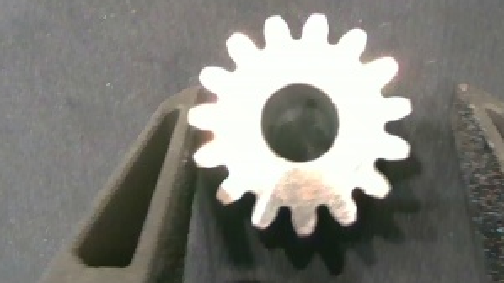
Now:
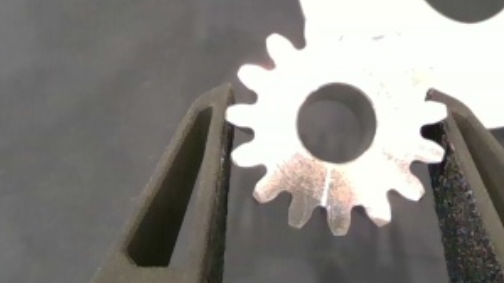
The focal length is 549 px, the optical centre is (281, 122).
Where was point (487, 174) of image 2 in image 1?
on the gripper
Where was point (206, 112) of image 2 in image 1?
on the gripper
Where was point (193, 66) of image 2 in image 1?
out of view
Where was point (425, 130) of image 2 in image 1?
on the gripper
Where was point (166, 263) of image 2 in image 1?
on the gripper
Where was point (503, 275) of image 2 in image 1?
on the gripper
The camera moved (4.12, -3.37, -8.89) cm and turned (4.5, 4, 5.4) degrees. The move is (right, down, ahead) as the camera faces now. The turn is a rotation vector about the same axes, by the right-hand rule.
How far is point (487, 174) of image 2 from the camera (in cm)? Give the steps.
Match in image 1: it moves with the camera, so can't triangulate
Estimated depth ~ 9.7 cm
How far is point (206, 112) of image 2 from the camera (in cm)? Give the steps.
Match in image 1: it moves with the camera, so can't triangulate
Estimated depth ~ 10.5 cm
